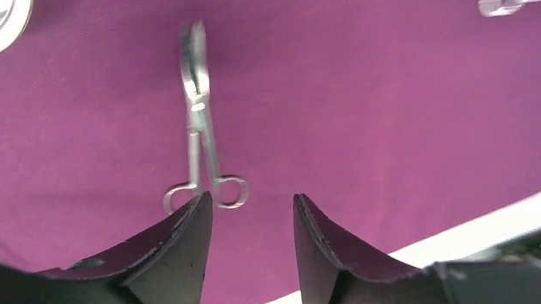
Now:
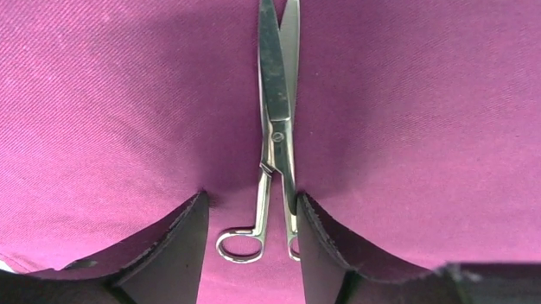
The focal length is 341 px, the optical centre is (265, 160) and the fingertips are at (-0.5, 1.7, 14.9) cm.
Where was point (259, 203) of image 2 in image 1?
[190, 158]
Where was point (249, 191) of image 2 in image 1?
[184, 151]
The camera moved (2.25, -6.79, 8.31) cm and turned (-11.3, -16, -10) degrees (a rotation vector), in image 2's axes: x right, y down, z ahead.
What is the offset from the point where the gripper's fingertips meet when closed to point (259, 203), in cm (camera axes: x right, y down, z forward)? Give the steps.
In image 1: (190, 158)
Lens distortion: small
Without the rotation = (190, 158) rotated by (11.3, 16, 10) degrees = (293, 86)
Disparity in y = 86 - 203 = -117 px
Pixels from centre = 86 - 160 = -74 px
Depth = (focal length * move down - pixels from centre * move ahead) / disparity = (341 * (-6.79) - (-74) * 8.31) / (-117) = (-2315.39 - (-614.94)) / (-117) = -1700.45 / (-117) = 14.5 cm
Right of the camera = (x - centre x) * depth / focal length = (259 - 265) * 14.5 / 341 = -0.3 cm
Down from the camera = (y - centre y) * depth / focal length = (203 - 160) * 14.5 / 341 = 1.8 cm
From the fingertips = (right, down, depth) - fingertips = (-0.3, 1.8, 14.5) - (-0.5, 1.7, 14.9) = (0.2, 0.1, -0.4) cm
Between the fingers? yes
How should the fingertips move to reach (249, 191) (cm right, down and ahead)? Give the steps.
In image 1: (184, 151)
Lens distortion: small
Without the rotation = (184, 151) rotated by (11.3, 16, 10) degrees = (288, 78)
Disparity in y = 78 - 191 = -113 px
Pixels from centre = 78 - 160 = -82 px
Depth = (focal length * move down - pixels from centre * move ahead) / disparity = (341 * (-6.79) - (-82) * 8.31) / (-113) = (-2315.39 - (-681.42)) / (-113) = -1633.97 / (-113) = 14.5 cm
Right of the camera = (x - centre x) * depth / focal length = (249 - 265) * 14.5 / 341 = -0.7 cm
Down from the camera = (y - centre y) * depth / focal length = (191 - 160) * 14.5 / 341 = 1.3 cm
From the fingertips = (right, down, depth) - fingertips = (-0.7, 1.3, 14.5) - (-0.5, 1.7, 14.9) = (-0.2, -0.4, -0.4) cm
Between the fingers? yes
